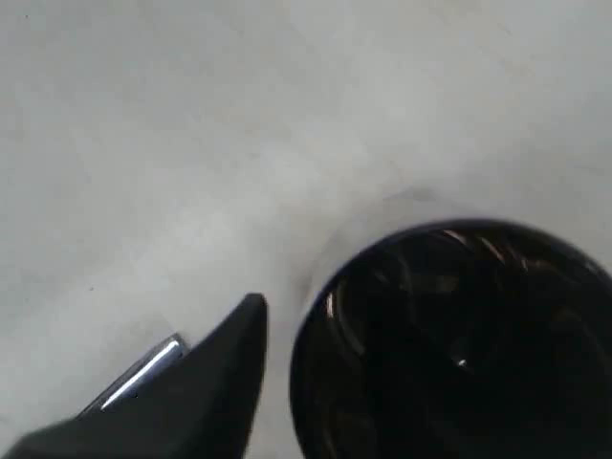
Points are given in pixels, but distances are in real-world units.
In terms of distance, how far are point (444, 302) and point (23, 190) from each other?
156 millimetres

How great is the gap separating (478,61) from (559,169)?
0.155 feet

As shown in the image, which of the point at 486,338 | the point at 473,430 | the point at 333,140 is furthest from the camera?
the point at 333,140

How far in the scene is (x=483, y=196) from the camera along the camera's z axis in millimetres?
167

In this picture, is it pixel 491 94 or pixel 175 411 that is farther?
pixel 491 94

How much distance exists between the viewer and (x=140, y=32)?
0.573 ft

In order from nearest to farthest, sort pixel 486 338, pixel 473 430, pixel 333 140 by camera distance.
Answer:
1. pixel 473 430
2. pixel 486 338
3. pixel 333 140

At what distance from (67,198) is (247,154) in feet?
0.226

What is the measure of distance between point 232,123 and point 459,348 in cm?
11.0

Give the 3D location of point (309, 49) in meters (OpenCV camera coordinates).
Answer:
(0.002, -0.058, 0.171)

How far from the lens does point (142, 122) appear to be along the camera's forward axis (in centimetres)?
17.4

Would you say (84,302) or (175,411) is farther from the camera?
(84,302)

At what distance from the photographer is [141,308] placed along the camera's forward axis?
17.4 centimetres

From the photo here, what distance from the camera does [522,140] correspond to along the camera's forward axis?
0.167 meters

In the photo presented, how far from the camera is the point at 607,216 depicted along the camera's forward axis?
0.541 ft

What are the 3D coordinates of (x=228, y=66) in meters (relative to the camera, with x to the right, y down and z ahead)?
(-0.028, -0.052, 0.173)

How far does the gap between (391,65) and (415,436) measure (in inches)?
5.13

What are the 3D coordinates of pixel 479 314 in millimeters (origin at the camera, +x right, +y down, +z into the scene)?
(55, 33, 151)

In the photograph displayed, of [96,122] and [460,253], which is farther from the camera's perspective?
[96,122]

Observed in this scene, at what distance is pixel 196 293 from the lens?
0.568ft

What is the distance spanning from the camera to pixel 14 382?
0.176 metres

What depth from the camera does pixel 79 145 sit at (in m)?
0.176
